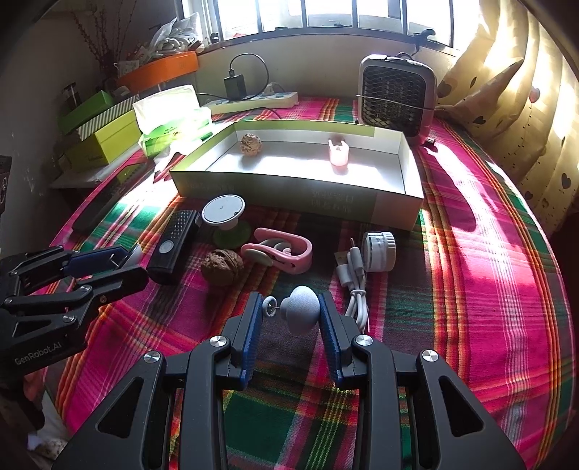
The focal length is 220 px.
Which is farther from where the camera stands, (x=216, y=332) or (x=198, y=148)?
(x=198, y=148)

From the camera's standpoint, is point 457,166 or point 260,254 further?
point 457,166

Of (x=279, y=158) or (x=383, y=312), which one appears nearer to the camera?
(x=383, y=312)

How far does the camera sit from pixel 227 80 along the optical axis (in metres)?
0.43

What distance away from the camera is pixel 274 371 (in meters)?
0.11

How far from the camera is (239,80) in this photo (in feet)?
1.43

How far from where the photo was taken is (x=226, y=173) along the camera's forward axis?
18.3cm

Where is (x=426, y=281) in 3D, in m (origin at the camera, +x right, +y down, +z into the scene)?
(0.101, 0.028, 0.137)

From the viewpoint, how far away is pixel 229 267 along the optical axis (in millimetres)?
138

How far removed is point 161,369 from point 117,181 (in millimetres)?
358

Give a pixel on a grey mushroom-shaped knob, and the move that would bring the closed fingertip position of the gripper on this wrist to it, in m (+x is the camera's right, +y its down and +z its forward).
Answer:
[300, 307], offset (0.005, -0.005, -0.024)

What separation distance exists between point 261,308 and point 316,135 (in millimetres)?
247

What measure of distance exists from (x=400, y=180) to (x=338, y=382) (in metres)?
0.21

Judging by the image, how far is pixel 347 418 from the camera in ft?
0.29

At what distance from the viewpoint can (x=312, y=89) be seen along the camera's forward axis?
536 mm

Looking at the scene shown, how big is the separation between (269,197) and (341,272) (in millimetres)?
90

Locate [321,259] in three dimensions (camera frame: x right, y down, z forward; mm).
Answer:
(25, 13, 160)

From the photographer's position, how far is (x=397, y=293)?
5.33 inches
